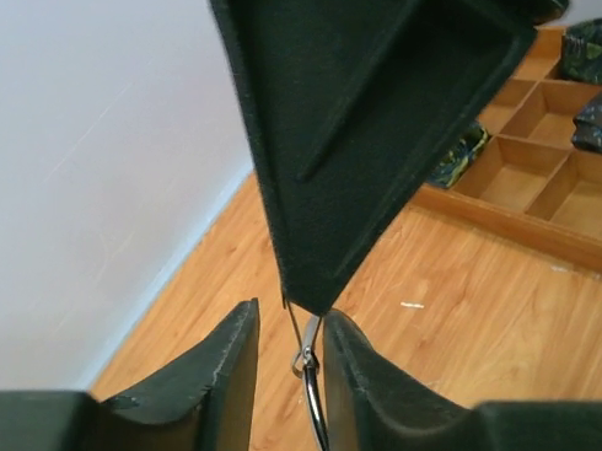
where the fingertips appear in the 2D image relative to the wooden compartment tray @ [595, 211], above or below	Below.
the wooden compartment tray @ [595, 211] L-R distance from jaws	29 cm to the right.
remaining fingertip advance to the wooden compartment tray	25 cm.
